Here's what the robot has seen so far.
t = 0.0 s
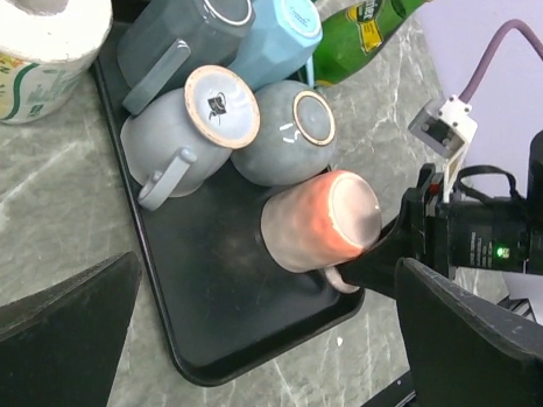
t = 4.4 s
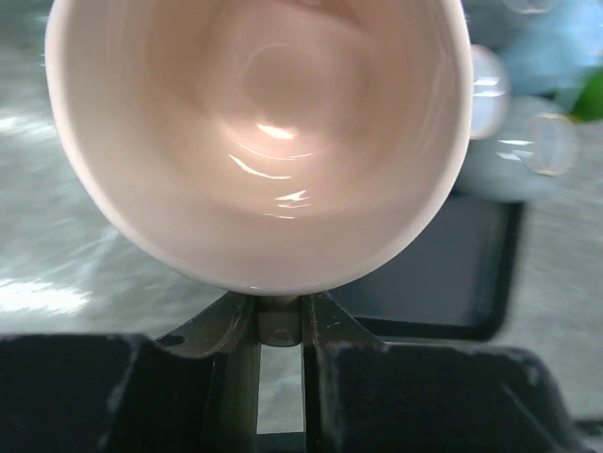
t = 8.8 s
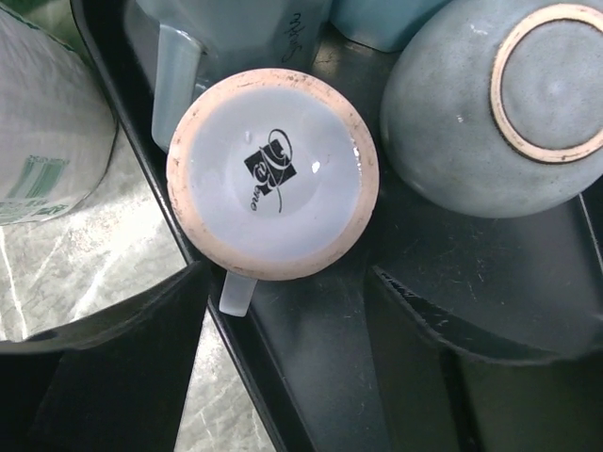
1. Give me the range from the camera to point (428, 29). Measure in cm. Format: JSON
{"answer_cm": 14.2}
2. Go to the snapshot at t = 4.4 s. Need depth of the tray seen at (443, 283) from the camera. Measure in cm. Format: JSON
{"answer_cm": 38.3}
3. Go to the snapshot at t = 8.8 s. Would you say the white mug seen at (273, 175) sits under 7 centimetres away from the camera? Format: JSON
{"answer": false}
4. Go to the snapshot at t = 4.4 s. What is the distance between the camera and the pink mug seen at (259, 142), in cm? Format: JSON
{"answer_cm": 13.9}
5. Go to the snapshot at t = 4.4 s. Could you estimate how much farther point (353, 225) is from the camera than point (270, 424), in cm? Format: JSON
{"answer_cm": 4.3}
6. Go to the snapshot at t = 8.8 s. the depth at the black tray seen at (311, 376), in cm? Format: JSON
{"answer_cm": 22.5}
